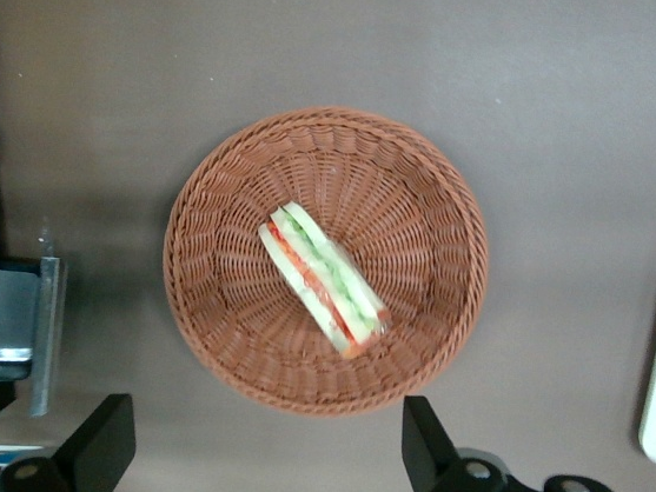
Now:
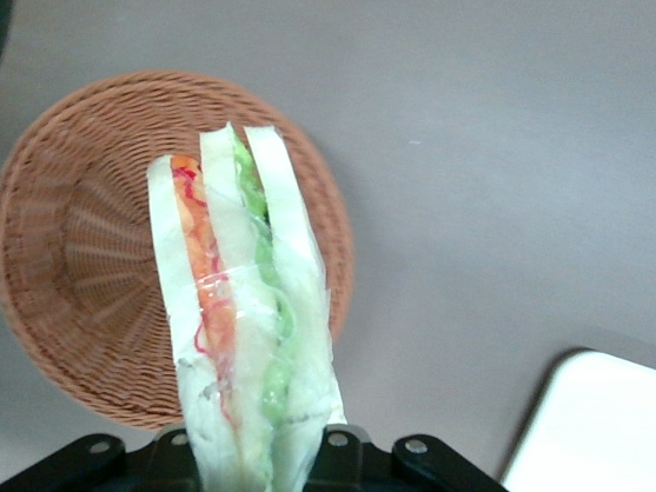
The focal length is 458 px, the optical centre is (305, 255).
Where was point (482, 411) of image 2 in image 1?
[618, 314]
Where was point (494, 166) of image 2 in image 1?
[574, 98]
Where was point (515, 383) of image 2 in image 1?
[642, 281]
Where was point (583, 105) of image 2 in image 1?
[647, 14]
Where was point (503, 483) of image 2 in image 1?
[654, 370]
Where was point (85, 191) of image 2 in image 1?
[224, 235]
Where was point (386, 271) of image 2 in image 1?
[501, 220]
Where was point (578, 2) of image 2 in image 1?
out of view
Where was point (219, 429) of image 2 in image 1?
moved
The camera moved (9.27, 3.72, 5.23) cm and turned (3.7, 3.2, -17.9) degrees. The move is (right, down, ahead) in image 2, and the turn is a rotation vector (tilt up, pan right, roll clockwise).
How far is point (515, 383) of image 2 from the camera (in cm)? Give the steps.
Same point in image 1: (642, 281)
Lens distortion: small
Corrected for the turn = (642, 281) rotated by (-3.7, -3.2, 17.9) degrees = (581, 405)
Parallax in x = 581 - 515 = 66 px
Pixels from centre = 581 - 305 = 276 px
Depth = (focal length * move right - pixels from centre * move ahead) / parallax = (458 * 9.27 - 276 * 5.23) / 66 = (4245.66 - 1443.48) / 66 = 2802.18 / 66 = 42.5 cm
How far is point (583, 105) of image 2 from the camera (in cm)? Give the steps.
Same point in image 1: (647, 14)
Lens distortion: small
Corrected for the turn = (647, 14) rotated by (-3.7, -3.2, 17.9) degrees = (650, 163)
Parallax in x = 650 - 583 = 67 px
Pixels from centre = 650 - 305 = 345 px
Depth = (focal length * move right - pixels from centre * move ahead) / parallax = (458 * 9.27 - 345 * 5.23) / 67 = (4245.66 - 1804.35) / 67 = 2441.31 / 67 = 36.4 cm
